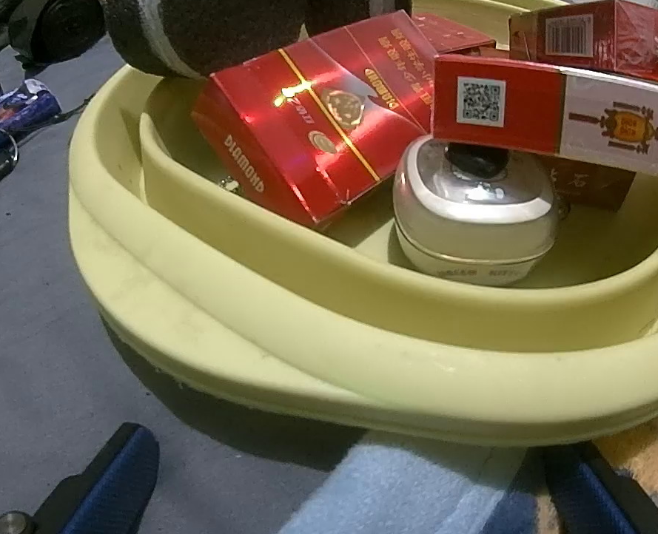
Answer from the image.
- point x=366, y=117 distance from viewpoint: 0.133m
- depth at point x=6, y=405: 0.105m
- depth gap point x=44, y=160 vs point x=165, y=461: 0.079m
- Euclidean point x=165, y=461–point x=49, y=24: 0.310m
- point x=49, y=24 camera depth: 0.246m
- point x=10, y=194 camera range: 0.164m
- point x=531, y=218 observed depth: 0.098m
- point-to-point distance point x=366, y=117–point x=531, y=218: 0.060m
